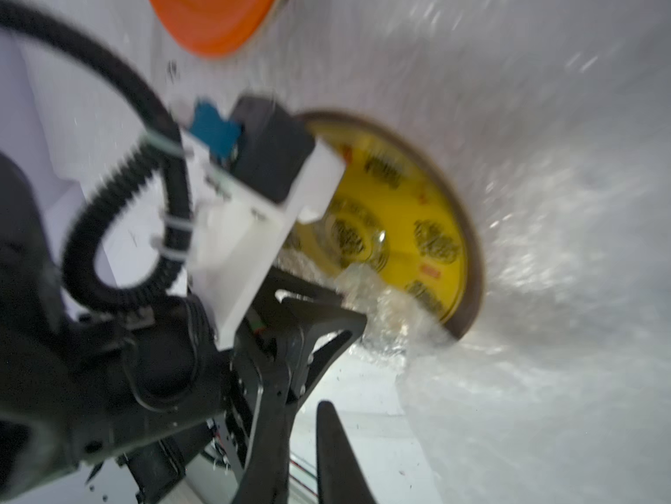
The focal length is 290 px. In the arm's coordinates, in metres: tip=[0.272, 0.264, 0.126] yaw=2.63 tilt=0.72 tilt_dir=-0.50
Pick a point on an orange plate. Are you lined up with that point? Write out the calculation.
Orange plate: at (211, 22)
Where the gripper would land if lowered vertically: (426, 282)
Error right in the picture ≈ -0.157 m
Error up in the picture ≈ 0.127 m
Picture right, in the arm's axes = (cos(yaw), sin(yaw)) = (cos(2.63), sin(2.63)) = (-0.872, 0.490)
Picture up, in the arm's axes = (-sin(yaw), cos(yaw)) = (-0.490, -0.872)
Move = error right * picture right + error up * picture up = -0.157 * (-0.872, 0.490) + 0.127 * (-0.490, -0.872) = (0.075, -0.188) m
Goal = tip + move = (0.272, 0.264) + (0.075, -0.188) = (0.347, 0.076) m
Length of the move = sqrt(0.075^2 + (-0.188)^2) = 0.202 m
Lined up (within 0.02 m)? 0.202 >= 0.02, so no
